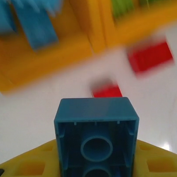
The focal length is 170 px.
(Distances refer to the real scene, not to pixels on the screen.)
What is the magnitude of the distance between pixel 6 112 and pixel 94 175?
0.170 metres

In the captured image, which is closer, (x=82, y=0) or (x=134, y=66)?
(x=82, y=0)

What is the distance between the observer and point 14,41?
21.2 centimetres

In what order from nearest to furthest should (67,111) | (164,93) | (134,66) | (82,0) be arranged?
(67,111) → (82,0) → (134,66) → (164,93)

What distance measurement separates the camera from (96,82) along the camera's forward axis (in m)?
0.223

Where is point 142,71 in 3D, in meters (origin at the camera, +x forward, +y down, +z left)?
(0.207, -0.021, -0.066)

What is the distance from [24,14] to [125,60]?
5.23 inches

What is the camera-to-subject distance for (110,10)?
15.6cm

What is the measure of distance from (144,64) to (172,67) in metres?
0.055

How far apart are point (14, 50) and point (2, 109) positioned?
0.072 metres

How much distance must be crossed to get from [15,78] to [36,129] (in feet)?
0.242

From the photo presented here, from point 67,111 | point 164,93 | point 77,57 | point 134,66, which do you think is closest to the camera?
point 67,111

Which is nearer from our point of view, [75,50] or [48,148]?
[48,148]

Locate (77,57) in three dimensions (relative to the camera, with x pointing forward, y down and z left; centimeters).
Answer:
(18.6, -3.3, 1.1)

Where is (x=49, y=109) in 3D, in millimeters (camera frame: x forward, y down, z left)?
(217, 26, 49)

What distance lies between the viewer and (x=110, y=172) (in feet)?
0.232

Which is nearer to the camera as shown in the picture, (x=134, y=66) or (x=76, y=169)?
(x=76, y=169)

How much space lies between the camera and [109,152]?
0.219ft

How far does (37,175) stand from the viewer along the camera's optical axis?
2.51 inches

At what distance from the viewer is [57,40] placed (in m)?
0.197

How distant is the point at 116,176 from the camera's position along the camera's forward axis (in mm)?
77

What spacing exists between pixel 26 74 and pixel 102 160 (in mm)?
134

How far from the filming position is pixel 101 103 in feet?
0.244
